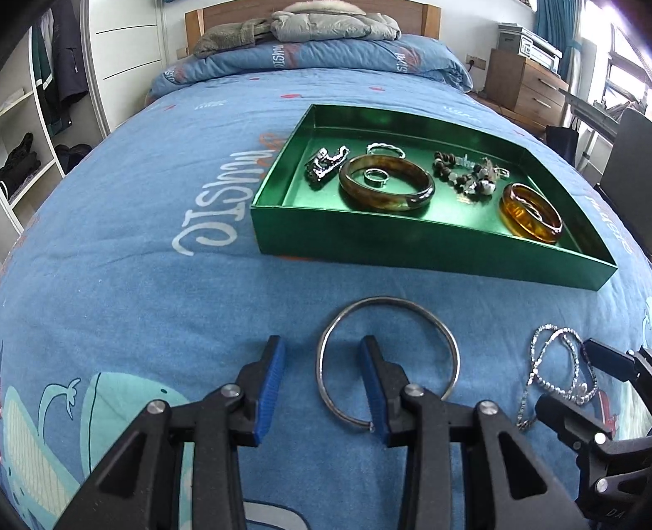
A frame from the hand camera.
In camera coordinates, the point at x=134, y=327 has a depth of 0.118m.
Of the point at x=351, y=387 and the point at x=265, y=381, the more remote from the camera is the point at x=351, y=387.
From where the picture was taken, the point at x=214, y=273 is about 0.142m away.
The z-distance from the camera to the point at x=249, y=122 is 0.320m.
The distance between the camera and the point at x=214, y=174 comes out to 0.217m.
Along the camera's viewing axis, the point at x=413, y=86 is 0.661m out.
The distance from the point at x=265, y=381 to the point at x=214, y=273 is 0.083m.
